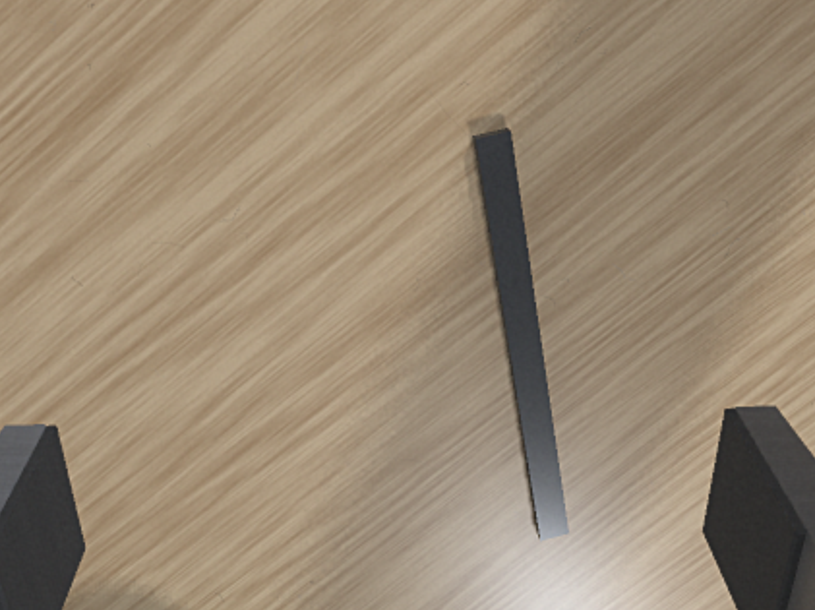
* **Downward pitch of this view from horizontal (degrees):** 66
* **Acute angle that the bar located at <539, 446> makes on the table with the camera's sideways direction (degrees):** 79
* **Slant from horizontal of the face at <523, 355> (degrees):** 0
